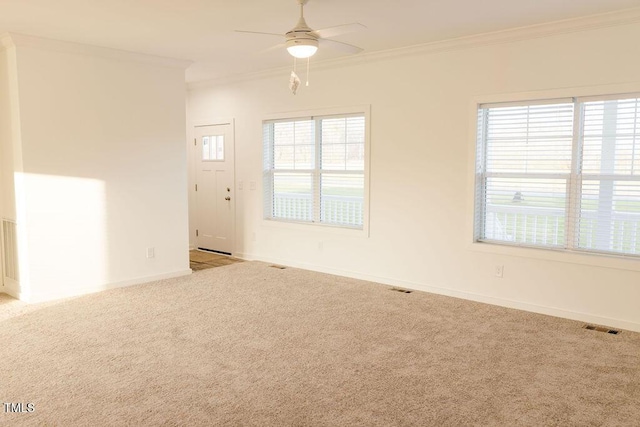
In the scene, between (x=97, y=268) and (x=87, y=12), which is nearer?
(x=87, y=12)

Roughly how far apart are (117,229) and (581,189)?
457cm

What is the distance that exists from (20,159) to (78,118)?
26.4 inches

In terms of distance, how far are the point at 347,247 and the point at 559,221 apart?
233 cm

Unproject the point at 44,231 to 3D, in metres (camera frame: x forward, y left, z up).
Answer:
(4.82, 2.66, -0.17)

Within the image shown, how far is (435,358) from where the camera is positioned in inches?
136

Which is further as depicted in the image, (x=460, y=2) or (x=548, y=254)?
(x=548, y=254)

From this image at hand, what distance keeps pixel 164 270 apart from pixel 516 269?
3817 mm

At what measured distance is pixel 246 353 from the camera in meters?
3.52

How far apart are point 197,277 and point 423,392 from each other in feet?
11.6

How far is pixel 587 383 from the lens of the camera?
3.07 metres

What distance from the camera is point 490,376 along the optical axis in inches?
124

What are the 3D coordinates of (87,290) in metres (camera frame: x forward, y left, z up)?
(5.14, 2.40, -0.79)

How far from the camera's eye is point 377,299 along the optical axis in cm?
492

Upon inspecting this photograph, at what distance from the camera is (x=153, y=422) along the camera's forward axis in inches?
102

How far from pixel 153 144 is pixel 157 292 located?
1.66 meters

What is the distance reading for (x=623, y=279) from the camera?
4082mm

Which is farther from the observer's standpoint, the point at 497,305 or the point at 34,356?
the point at 497,305

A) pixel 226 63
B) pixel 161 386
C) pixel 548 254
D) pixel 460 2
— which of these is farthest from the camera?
pixel 226 63

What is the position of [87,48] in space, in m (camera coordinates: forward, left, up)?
(4.98, 2.32, 1.65)

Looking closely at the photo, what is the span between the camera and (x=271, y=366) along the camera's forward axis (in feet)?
10.8

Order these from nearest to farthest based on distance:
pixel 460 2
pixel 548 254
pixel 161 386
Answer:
pixel 161 386 < pixel 460 2 < pixel 548 254

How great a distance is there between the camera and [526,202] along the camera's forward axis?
4637mm
